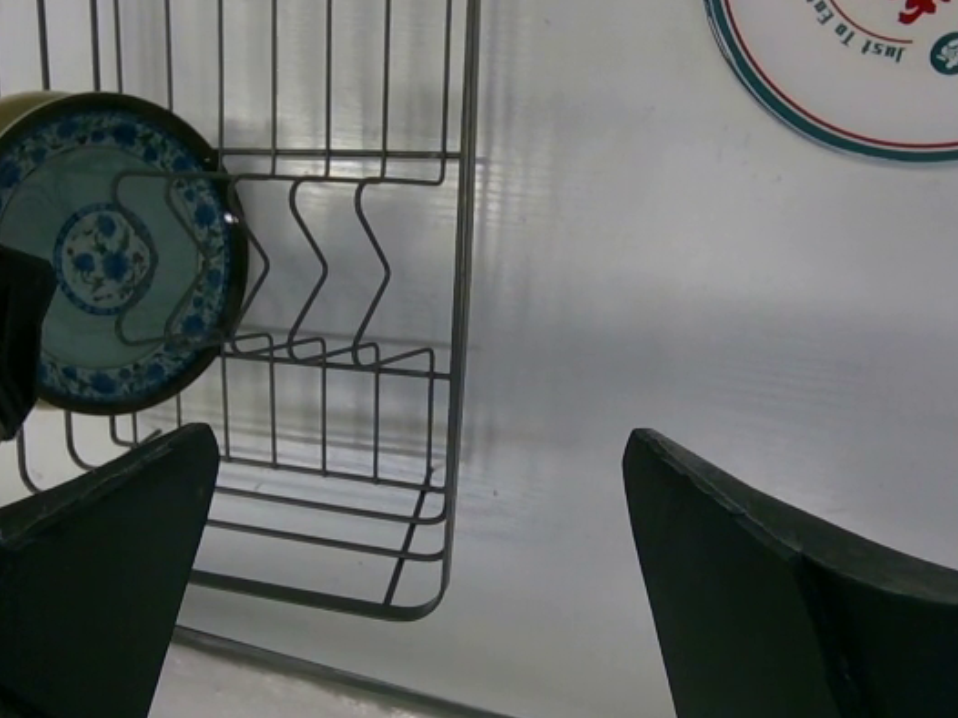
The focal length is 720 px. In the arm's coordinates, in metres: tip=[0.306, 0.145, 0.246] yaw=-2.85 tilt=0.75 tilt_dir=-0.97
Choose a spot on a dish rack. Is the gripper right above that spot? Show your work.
Dish rack: pixel (315, 46)
Where the gripper would land: (557, 321)
Gap right in the image ≈ -0.127 m
Gap up in the image ≈ 0.138 m
Image right, in the arm's axes = (cos(yaw), sin(yaw)) = (cos(-2.85), sin(-2.85)) = (-0.958, -0.287)
Image up, in the arm's axes = (-sin(yaw), cos(yaw)) = (0.287, -0.958)
Move = gap right × image right + gap up × image up = -0.127 × (-0.958, -0.287) + 0.138 × (0.287, -0.958) = (0.161, -0.096) m
New position = tip + move = (0.306, 0.145) + (0.161, -0.096) = (0.467, 0.049) m
Length of the move = √(0.161² + (-0.096)²) = 0.187 m
Lined up (within 0.02 m)? 0.187 ≥ 0.02, so no
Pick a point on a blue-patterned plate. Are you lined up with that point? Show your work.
Blue-patterned plate: pixel (150, 265)
Where the gripper would land: (557, 321)
Gap right in the image ≈ -0.193 m
Gap up in the image ≈ 0.027 m
Image right, in the arm's axes = (cos(yaw), sin(yaw)) = (cos(-2.85), sin(-2.85)) = (-0.958, -0.287)
Image up, in the arm's axes = (-sin(yaw), cos(yaw)) = (0.287, -0.958)
Move = gap right × image right + gap up × image up = -0.193 × (-0.958, -0.287) + 0.027 × (0.287, -0.958) = (0.193, 0.030) m
New position = tip + move = (0.306, 0.145) + (0.193, 0.030) = (0.499, 0.175) m
Length of the move = √(0.193² + 0.030²) = 0.195 m
Lined up (within 0.02 m)? 0.195 ≥ 0.02, so no
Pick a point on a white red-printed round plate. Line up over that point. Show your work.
White red-printed round plate: pixel (862, 28)
Where the gripper would land: (557, 321)
Gap right in the image ≈ 0.127 m
Gap up in the image ≈ 0.131 m
Image right, in the arm's axes = (cos(yaw), sin(yaw)) = (cos(-2.85), sin(-2.85)) = (-0.958, -0.287)
Image up, in the arm's axes = (-sin(yaw), cos(yaw)) = (0.287, -0.958)
Move = gap right × image right + gap up × image up = 0.127 × (-0.958, -0.287) + 0.131 × (0.287, -0.958) = (-0.084, -0.162) m
New position = tip + move = (0.306, 0.145) + (-0.084, -0.162) = (0.222, -0.017) m
Length of the move = √((-0.084)² + (-0.162)²) = 0.182 m
Lined up already (within 0.02 m)? 0.182 ≥ 0.02, so no
